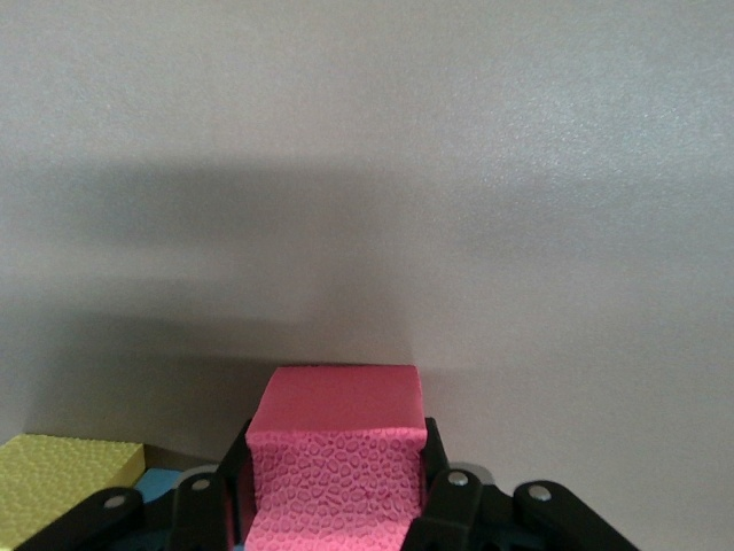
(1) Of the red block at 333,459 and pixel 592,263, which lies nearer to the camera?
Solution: The red block at 333,459 is closer.
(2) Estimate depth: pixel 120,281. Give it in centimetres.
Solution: Estimated at 18.5 cm.
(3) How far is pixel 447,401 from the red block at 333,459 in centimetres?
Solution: Straight line: 6.9 cm.
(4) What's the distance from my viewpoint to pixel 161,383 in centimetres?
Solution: Pixel 161,383 sits about 19.5 cm away.
